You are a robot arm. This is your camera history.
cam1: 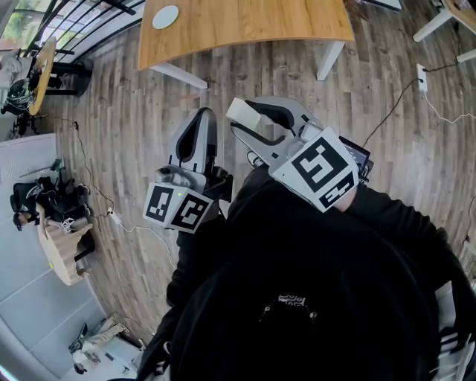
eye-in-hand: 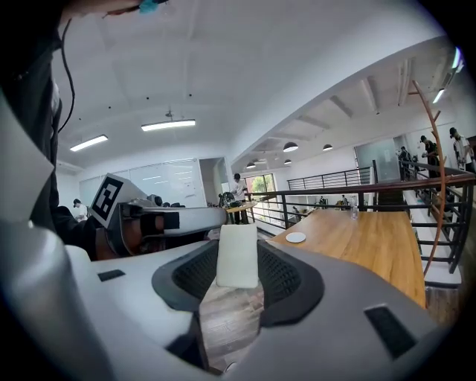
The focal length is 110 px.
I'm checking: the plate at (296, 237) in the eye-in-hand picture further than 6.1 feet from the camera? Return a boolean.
false
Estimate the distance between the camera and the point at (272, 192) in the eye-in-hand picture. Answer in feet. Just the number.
7.7
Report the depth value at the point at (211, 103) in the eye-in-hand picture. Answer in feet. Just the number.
8.9
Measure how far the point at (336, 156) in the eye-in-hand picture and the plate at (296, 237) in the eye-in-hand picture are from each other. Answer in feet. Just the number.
23.8
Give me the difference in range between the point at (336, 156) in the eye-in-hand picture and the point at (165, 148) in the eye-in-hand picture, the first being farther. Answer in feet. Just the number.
7.2
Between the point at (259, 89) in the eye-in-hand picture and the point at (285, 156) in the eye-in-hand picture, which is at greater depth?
point at (285, 156) in the eye-in-hand picture
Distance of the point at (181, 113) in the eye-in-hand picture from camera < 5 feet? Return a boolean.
false
